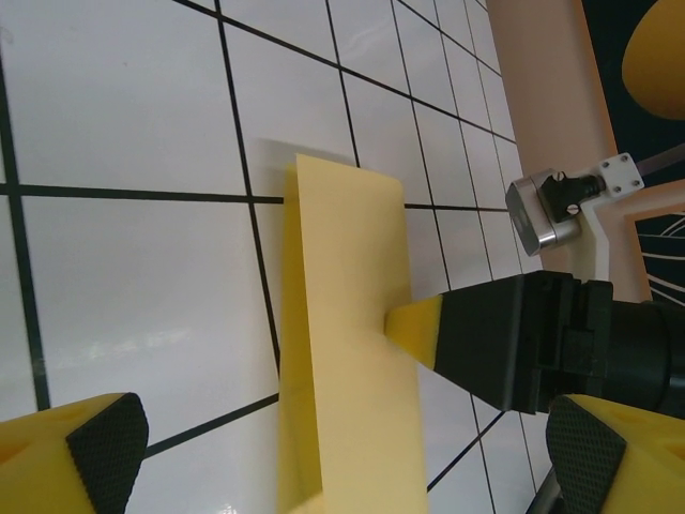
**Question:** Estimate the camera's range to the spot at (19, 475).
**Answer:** ~6.0 centimetres.

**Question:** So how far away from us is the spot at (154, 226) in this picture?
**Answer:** ~17.6 centimetres.

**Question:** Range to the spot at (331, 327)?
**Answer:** ~20.8 centimetres.

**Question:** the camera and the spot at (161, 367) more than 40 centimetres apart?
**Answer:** No.

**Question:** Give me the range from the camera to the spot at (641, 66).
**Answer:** ~56.9 centimetres.

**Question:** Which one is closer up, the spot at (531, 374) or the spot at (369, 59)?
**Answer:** The spot at (531, 374).

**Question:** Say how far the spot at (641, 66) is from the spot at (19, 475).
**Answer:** ~74.2 centimetres.

